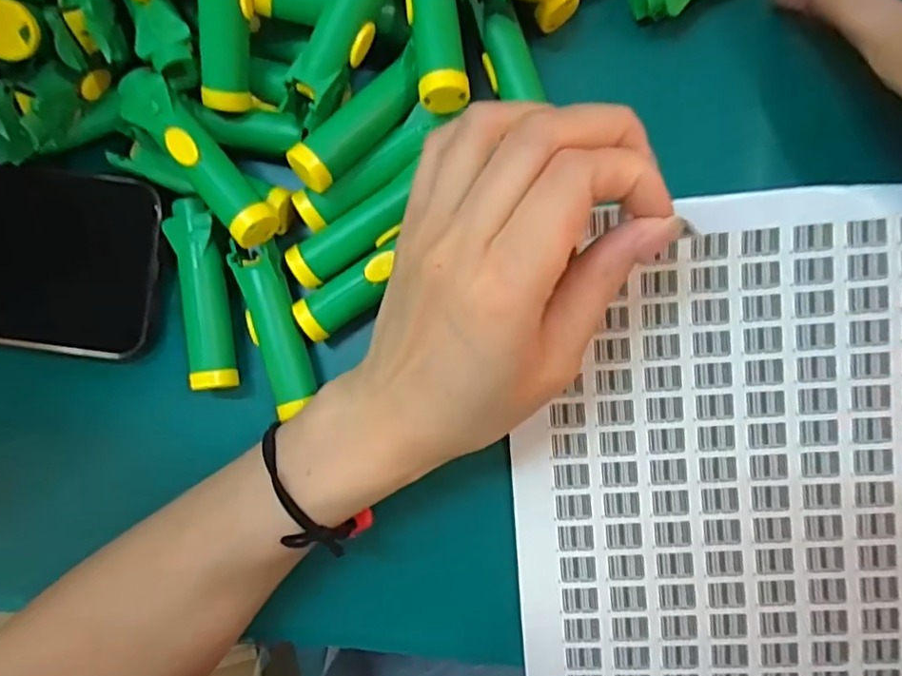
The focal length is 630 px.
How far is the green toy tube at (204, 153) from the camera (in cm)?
25.6
